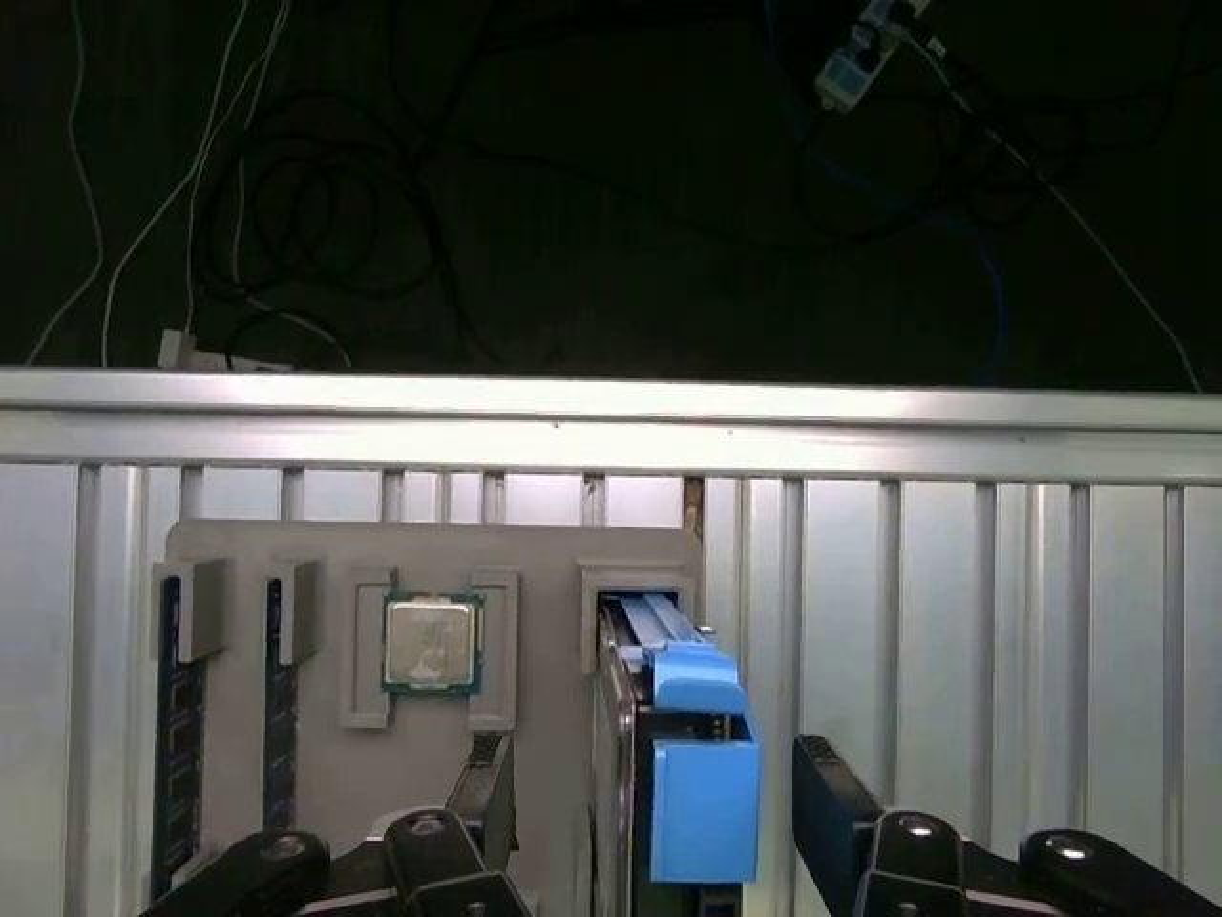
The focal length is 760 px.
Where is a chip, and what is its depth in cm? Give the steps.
Location: (430, 640)
Edges: (431, 693), (433, 594)
Span in the image = √((433 - 431)² + (693 - 594)²) = 99 px
Actual span ≈ 3.7 cm
Depth = focal length · actual span / span in the image = 760 · 3.7 / 99 = 28.4 cm
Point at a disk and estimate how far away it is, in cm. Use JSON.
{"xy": [695, 782], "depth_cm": 14.0}
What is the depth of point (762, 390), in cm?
30.3
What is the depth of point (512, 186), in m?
1.13
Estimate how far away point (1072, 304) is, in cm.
115.8
